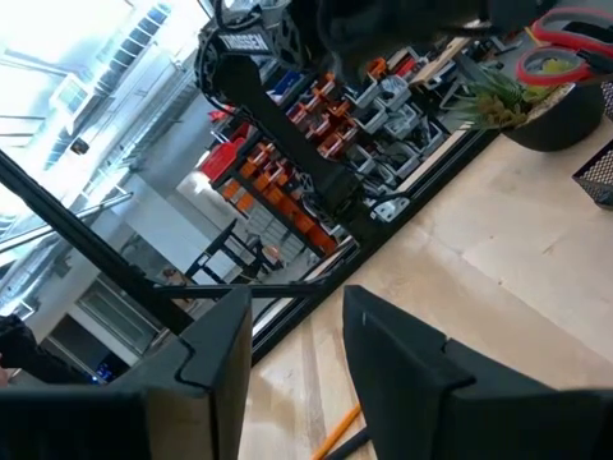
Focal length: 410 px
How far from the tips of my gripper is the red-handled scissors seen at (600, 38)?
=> I'd put it at 0.396 metres.
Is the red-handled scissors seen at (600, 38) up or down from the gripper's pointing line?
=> You'd move up.
